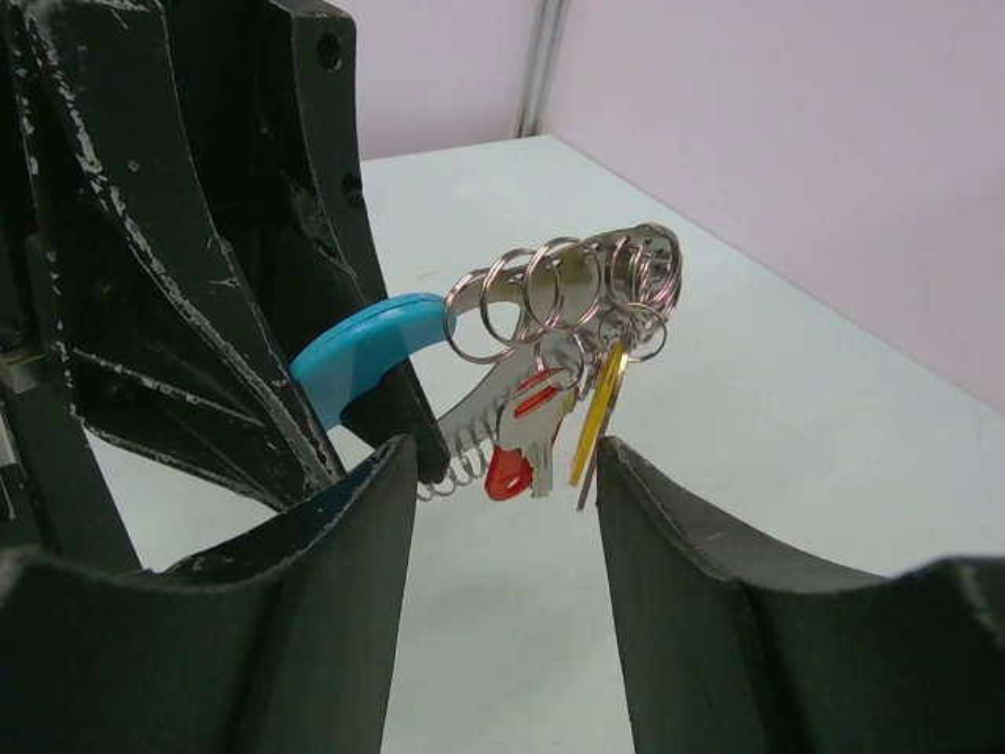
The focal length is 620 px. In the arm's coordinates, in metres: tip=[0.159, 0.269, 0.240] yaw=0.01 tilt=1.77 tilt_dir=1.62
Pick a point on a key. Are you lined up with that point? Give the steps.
Key: at (542, 401)
Going straight down, the gripper lands: below the image
Gap right in the image ≈ 0.010 m
Gap up in the image ≈ 0.020 m
Image right, in the arm's axes = (cos(yaw), sin(yaw)) = (cos(0.01), sin(0.01)) = (1.000, 0.010)
Image up, in the arm's axes = (-sin(yaw), cos(yaw)) = (-0.010, 1.000)
Move = gap right · image right + gap up · image up = 0.010 · (1.000, 0.010) + 0.020 · (-0.010, 1.000) = (0.010, 0.020) m
Goal = tip + move = (0.159, 0.269) + (0.010, 0.020) = (0.169, 0.289) m
Distance to move = √(0.010² + 0.020²) = 0.022 m
Lined up (within 0.02 m)? 0.022 ≥ 0.02, so no
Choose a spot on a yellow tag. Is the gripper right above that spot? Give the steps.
Yellow tag: at (613, 369)
Going straight down, the gripper lands: below the image
Gap right in the image ≈ 0.028 m
Gap up in the image ≈ 0.028 m
Image right, in the arm's axes = (cos(yaw), sin(yaw)) = (cos(0.01), sin(0.01)) = (1.000, 0.010)
Image up, in the arm's axes = (-sin(yaw), cos(yaw)) = (-0.010, 1.000)
Move = gap right · image right + gap up · image up = 0.028 · (1.000, 0.010) + 0.028 · (-0.010, 1.000) = (0.028, 0.028) m
Goal = tip + move = (0.159, 0.269) + (0.028, 0.028) = (0.187, 0.297) m
Distance to move = √(0.028² + 0.028²) = 0.040 m
Lined up (within 0.02 m)? 0.040 ≥ 0.02, so no
